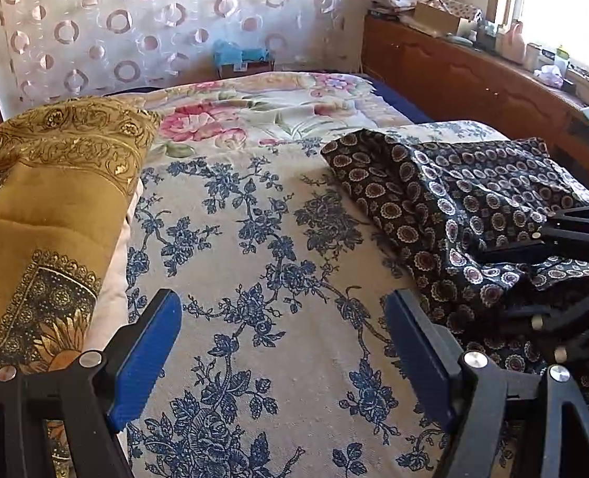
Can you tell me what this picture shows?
A gripper with black and blue fingers reaches over a bed covered in patterned fabrics, with a circle-patterned curtain and wooden furniture behind it.
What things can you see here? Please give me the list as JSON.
["blue floral sheet", "gold patterned fabric", "dark fabric with round motifs", "pink floral fabric", "wooden furniture", "curtain with circle pattern", "bottles", "black and blue gripper fingers"]
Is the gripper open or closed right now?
The gripper is open.
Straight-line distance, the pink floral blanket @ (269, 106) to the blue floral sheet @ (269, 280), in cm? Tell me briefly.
Around 91.9 centimeters, point to point.
